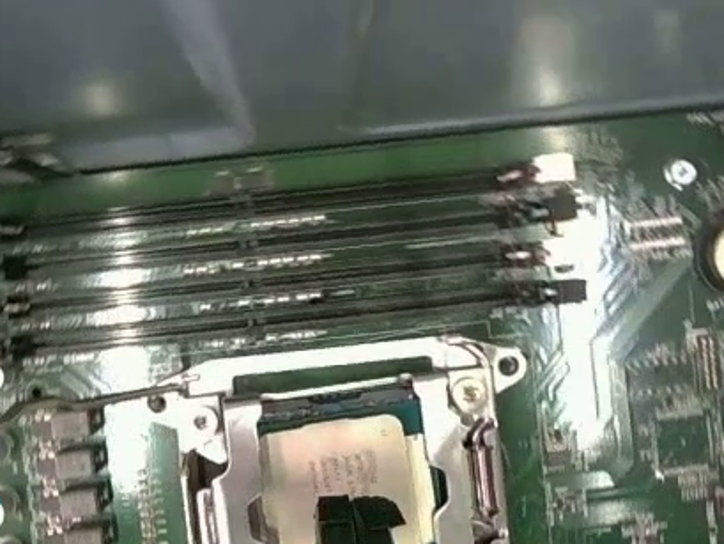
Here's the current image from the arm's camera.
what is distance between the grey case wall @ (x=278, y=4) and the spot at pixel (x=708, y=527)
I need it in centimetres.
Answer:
18.1 centimetres
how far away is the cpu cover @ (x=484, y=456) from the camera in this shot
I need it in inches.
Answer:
7.3 inches
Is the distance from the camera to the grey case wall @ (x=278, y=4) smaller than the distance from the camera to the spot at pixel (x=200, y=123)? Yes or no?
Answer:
yes
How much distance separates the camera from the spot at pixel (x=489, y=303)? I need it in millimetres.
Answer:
189 millimetres
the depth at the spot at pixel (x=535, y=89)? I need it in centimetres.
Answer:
15.9 centimetres
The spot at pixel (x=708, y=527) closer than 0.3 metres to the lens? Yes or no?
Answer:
yes
